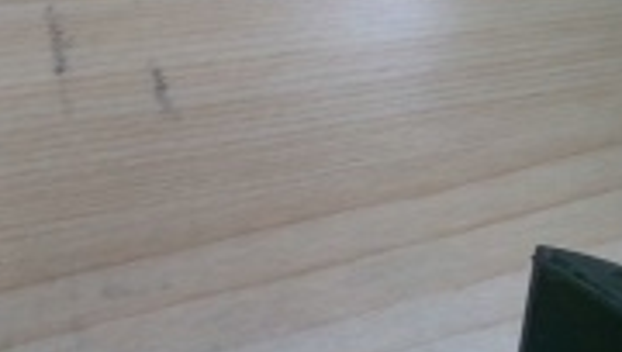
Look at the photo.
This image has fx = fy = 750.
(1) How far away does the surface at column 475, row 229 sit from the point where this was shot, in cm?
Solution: 16 centimeters
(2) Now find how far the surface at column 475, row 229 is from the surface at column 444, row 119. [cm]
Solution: 3 centimeters
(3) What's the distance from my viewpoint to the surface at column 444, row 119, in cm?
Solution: 17 centimeters
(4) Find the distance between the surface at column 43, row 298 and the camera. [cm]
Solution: 13 centimeters
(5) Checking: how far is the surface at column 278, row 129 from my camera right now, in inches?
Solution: 6 inches
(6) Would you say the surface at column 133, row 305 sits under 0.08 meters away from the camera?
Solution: No
